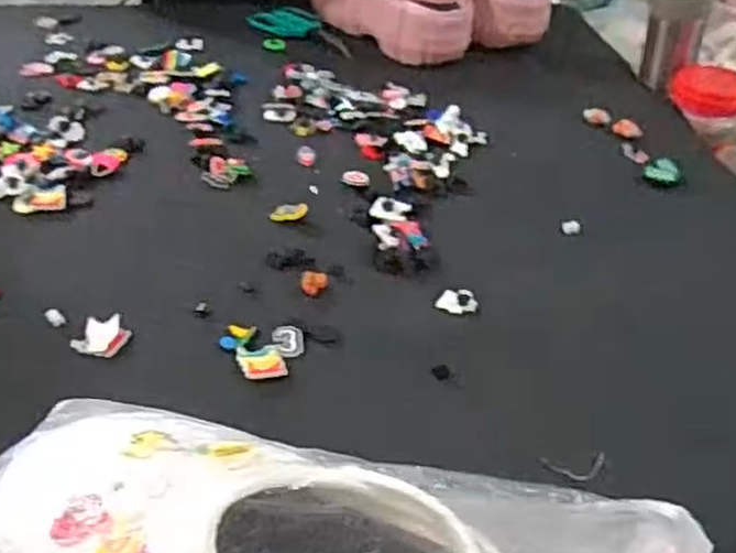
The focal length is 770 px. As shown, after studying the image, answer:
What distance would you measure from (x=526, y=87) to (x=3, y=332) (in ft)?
2.032

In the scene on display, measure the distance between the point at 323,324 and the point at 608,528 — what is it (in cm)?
28.4

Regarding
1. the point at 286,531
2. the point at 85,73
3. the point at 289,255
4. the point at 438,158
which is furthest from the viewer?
the point at 85,73

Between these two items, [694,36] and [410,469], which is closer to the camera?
[410,469]

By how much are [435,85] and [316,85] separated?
13.9 cm

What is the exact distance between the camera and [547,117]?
2.755 feet

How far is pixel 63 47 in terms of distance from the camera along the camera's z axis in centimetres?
88.9

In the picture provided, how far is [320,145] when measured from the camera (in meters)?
0.763

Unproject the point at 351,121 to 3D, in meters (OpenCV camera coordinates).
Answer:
(-0.017, -0.155, 0.800)

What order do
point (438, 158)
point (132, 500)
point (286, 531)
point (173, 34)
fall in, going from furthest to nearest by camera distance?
point (173, 34), point (438, 158), point (132, 500), point (286, 531)

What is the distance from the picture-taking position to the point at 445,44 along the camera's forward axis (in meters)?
0.928

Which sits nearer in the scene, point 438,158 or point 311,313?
point 311,313

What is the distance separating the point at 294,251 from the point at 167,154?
0.615ft

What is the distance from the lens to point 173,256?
61.2 cm

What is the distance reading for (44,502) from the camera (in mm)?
329

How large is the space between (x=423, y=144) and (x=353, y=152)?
7.1 centimetres

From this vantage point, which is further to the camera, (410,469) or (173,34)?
(173,34)

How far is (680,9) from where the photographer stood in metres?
0.906

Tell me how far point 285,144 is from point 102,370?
0.324m

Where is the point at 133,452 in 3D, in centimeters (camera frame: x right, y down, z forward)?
(-11.0, 8.3, 35.3)

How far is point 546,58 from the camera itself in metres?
0.964

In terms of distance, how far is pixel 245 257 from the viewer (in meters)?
0.620

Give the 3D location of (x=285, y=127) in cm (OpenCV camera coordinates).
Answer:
(-8.3, -14.7, 78.6)
